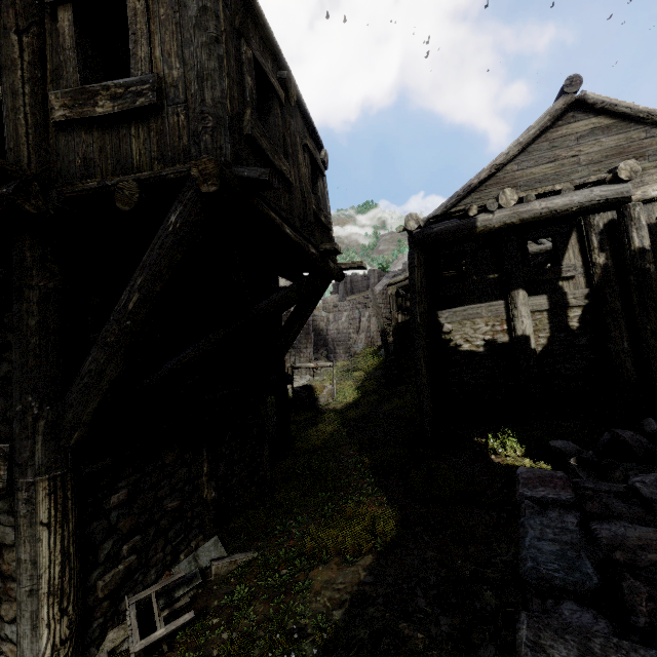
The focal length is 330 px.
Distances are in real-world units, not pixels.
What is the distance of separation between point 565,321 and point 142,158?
10271mm

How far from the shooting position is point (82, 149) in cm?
356

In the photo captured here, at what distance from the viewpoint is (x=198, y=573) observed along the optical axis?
15.3 ft

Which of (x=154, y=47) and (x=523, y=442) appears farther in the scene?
(x=523, y=442)

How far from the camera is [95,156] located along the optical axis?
11.5 feet

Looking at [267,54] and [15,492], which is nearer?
[15,492]

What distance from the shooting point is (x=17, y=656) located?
3.22 metres

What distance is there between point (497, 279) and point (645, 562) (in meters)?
8.11

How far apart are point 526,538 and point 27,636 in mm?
4809

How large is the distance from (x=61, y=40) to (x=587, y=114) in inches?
459

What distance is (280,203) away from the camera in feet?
15.2

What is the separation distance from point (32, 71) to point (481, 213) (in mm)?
8705

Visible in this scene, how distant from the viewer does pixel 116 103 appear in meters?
3.36

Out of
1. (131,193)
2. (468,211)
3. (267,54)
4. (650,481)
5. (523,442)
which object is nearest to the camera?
(131,193)

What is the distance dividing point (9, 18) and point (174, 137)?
2.32 metres

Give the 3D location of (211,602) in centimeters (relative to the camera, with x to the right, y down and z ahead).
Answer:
(-156, 366, 439)

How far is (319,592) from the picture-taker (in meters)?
4.20

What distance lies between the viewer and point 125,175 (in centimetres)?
334

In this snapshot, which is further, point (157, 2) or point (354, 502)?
point (354, 502)

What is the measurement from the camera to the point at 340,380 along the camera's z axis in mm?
20078

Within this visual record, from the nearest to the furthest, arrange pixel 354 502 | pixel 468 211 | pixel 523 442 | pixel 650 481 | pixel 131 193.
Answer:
pixel 131 193 < pixel 650 481 < pixel 354 502 < pixel 523 442 < pixel 468 211

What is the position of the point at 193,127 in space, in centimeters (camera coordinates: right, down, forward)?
(-129, -192, 315)

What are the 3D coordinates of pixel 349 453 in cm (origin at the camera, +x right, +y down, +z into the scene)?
(57, 335, 883)
